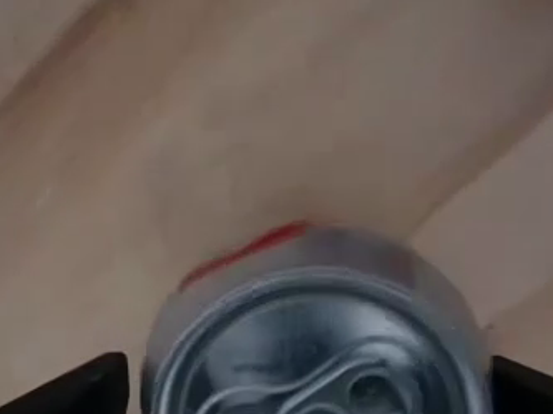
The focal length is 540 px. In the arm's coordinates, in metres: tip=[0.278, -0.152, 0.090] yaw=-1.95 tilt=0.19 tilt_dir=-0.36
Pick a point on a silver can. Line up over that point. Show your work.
Silver can: at (316, 409)
Where the gripper would land: (305, 381)
Gap right in the image ≈ 0.001 m
Gap up in the image ≈ 0.001 m
Image right, in the arm's axes = (cos(yaw), sin(yaw)) = (cos(-1.95), sin(-1.95)) = (-0.370, -0.929)
Image up, in the arm's axes = (-sin(yaw), cos(yaw)) = (0.929, -0.370)
Move = gap right × image right + gap up × image up = 0.001 × (-0.370, -0.929) + 0.001 × (0.929, -0.370) = (0.001, -0.001) m
New position = tip + move = (0.278, -0.152) + (0.001, -0.001) = (0.279, -0.153) m
Distance to move = √(0.001² + (-0.001)²) = 0.001 m
Already lined up (within 0.02 m)? 0.001 < 0.02, so yes
